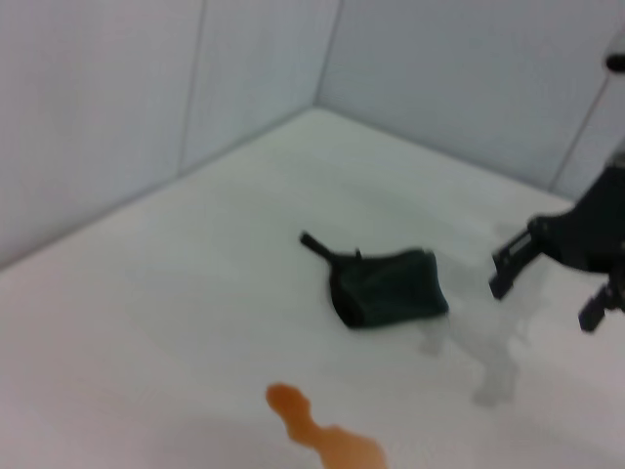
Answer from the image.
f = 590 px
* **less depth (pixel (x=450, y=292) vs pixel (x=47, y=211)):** pixel (x=47, y=211)
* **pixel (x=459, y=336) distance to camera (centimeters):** 55.1
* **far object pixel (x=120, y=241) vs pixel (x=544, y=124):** pixel (x=544, y=124)
